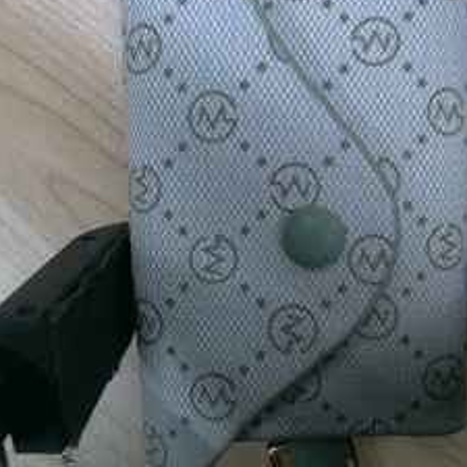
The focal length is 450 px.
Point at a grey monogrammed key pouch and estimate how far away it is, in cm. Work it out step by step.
Position in the image: (297, 67)
Endpoints: (131, 217), (465, 217)
Span in the image = 465 − 131 = 334 px
True span ≈ 6.0 cm
Depth = focal length × true span / span in the image = 450 × 6.0 / 334 = 8.1 cm
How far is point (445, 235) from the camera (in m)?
0.081
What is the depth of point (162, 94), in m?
0.077
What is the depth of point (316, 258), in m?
0.075
